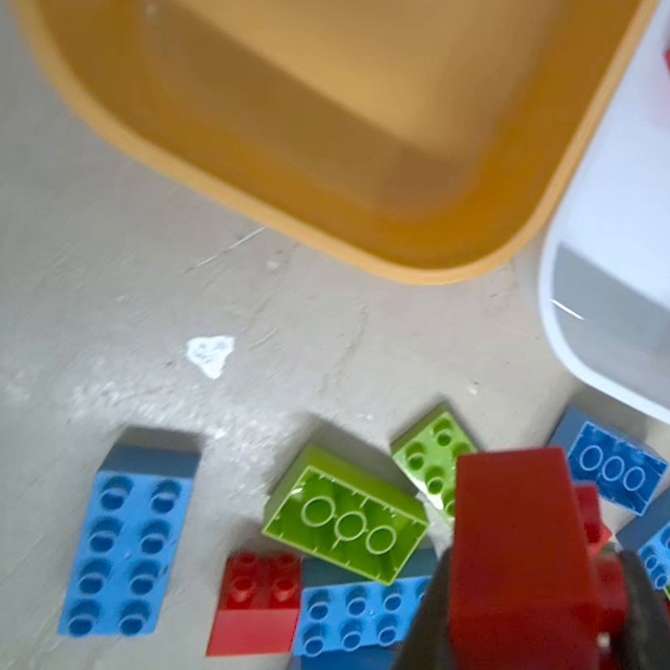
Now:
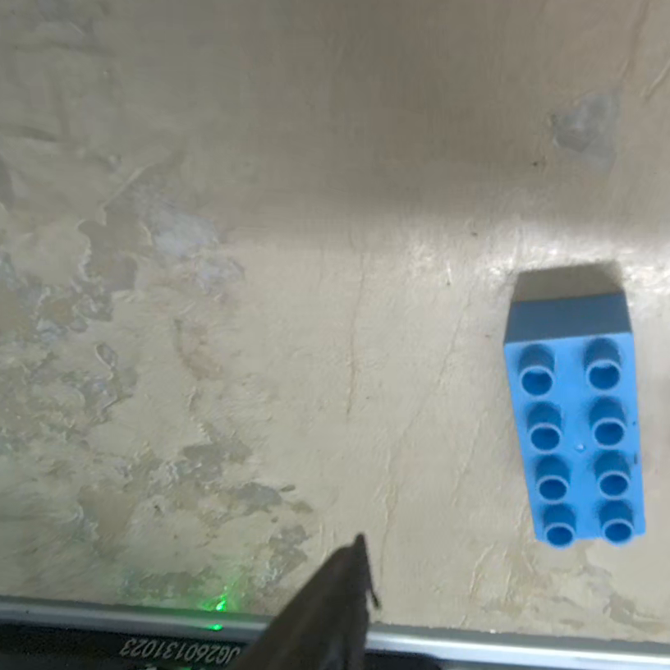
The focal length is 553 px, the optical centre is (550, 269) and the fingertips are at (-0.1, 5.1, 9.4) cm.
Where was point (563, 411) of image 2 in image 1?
[124, 526]
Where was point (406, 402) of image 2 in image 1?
out of view
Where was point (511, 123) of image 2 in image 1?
[161, 336]
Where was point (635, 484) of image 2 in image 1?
[158, 588]
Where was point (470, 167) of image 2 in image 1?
[122, 353]
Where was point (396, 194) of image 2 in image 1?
[56, 353]
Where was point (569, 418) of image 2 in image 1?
[126, 531]
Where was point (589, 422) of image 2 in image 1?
[140, 536]
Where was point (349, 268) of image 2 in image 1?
out of view
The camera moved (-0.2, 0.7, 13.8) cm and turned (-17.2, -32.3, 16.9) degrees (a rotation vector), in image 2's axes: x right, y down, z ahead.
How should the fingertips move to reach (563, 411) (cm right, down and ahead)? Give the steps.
In image 1: (124, 526)
Lens distortion: small, but non-square pixels can throw off triangulation
Estimated depth ≈ 14.0 cm
Right of the camera ≈ 0.3 cm
Down from the camera ≈ 3.4 cm
From the fingertips = (right, down, depth) - fingertips = (0.3, 3.4, 14.0) - (-0.1, 5.1, 9.4) = (0.4, -1.7, 4.6) cm
If I closed now, would that point be between the fingertips? no
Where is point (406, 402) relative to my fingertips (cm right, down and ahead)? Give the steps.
In image 1: out of view, so can't triangulate
Estimated depth ≈ 16.4 cm
Right of the camera ≈ -4.2 cm
Down from the camera ≈ 3.7 cm
From the fingertips = (right, down, depth) - fingertips = (-4.2, 3.7, 16.4) - (-0.1, 5.1, 9.4) = (-4.1, -1.4, 7.0) cm
If I closed now, would that point be between the fingertips? no
